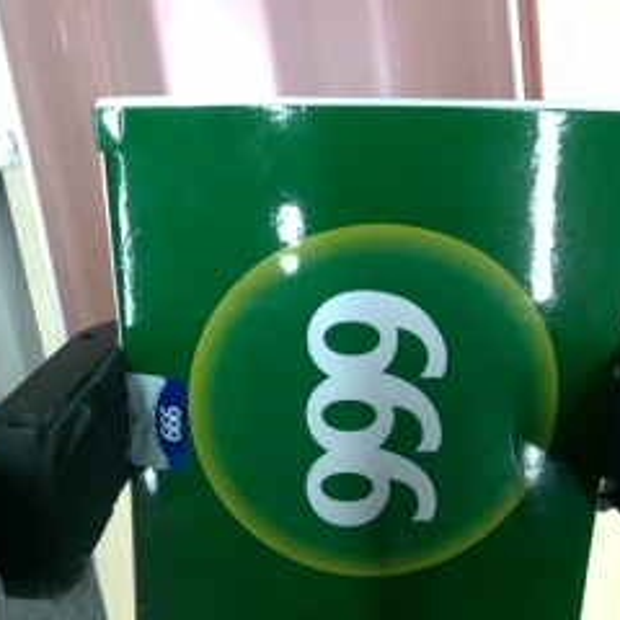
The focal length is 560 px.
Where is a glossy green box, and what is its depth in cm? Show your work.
Pixel: (373, 249)
Opposite edges: (127, 360), (613, 360)
Size in pixels = 613 - 127 = 486 px
Actual size ~ 7.1 cm
Depth = focal length * actual size / size in pixels = 560 * 7.1 / 486 = 8.2 cm
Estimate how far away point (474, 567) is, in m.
0.09
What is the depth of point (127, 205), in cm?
7.6
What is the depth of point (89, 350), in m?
0.08
